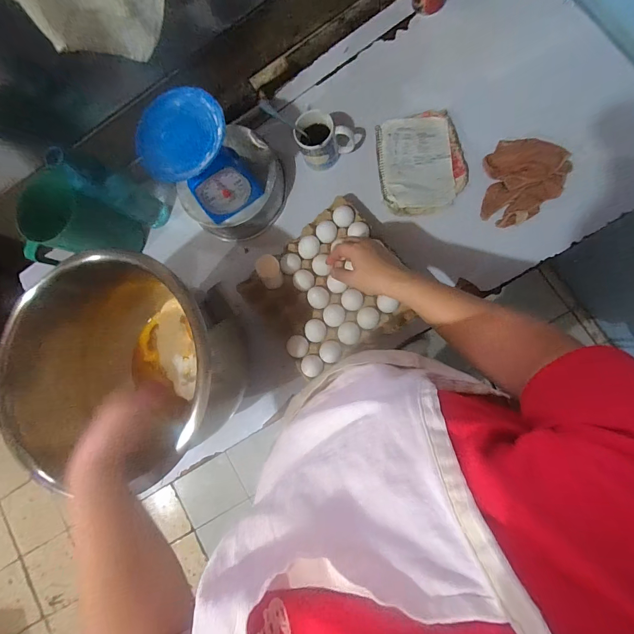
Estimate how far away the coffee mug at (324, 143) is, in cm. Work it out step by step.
Edge pixels: (300, 115), (336, 162)
True span ≈ 12.7 cm
Span in the image = √((336 - 300)² + (162 - 115)²) = 59 px
Focal length ≈ 330 px
Depth = focal length × true span / span in the image = 330 × 12.7 / 59 = 71.0 cm
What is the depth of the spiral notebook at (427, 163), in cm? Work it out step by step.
Edge pixels: (424, 112), (424, 214)
True span ≈ 21.6 cm
Span in the image = 214 - 112 = 102 px
Depth = focal length × true span / span in the image = 330 × 21.6 / 102 = 69.9 cm
